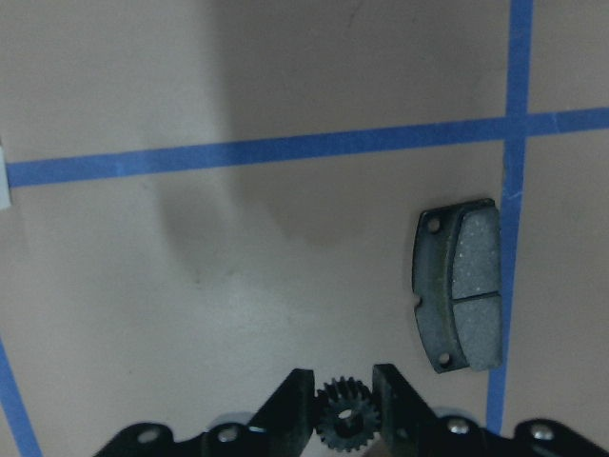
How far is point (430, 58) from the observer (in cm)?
18.3

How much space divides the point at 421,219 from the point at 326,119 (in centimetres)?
6.3

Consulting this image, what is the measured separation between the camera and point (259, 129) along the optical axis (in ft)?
0.60

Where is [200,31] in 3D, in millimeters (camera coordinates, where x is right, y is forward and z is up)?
(-41, 169, 76)

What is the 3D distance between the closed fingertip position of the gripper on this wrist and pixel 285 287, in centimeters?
6.1

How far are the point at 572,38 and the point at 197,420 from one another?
0.25 meters

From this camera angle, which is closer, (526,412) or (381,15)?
(381,15)

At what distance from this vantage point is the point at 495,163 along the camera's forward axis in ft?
0.66

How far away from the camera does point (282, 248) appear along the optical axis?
0.20m

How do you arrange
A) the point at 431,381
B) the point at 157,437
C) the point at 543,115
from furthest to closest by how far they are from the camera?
1. the point at 431,381
2. the point at 543,115
3. the point at 157,437

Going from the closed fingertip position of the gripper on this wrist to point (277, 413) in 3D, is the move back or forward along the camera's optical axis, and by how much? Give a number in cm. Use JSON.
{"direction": "back", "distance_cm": 4.2}

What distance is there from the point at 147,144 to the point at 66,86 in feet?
0.12

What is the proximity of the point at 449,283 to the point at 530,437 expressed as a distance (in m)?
0.11

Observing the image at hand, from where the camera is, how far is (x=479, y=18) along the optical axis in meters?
0.18

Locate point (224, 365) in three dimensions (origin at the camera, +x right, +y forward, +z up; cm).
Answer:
(-4.1, 21.8, -6.6)

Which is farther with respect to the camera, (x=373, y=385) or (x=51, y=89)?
(x=51, y=89)

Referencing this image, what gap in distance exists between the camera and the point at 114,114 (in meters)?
0.17

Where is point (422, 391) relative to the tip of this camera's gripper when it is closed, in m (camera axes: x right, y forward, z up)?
(0.050, 0.078, -0.030)

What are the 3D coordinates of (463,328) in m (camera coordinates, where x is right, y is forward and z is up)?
(0.076, 0.215, -0.048)

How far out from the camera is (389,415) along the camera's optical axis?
0.413 feet

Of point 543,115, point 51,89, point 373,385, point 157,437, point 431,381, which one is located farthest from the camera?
point 431,381

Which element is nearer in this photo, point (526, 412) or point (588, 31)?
point (588, 31)

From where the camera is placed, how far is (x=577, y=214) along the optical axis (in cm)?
21.4

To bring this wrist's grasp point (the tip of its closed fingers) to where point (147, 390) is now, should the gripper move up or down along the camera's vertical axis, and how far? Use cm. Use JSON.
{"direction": "down", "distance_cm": 2.2}

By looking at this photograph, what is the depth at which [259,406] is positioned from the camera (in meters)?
0.23

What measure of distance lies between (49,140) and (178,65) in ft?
0.20

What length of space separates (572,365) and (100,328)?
248 mm
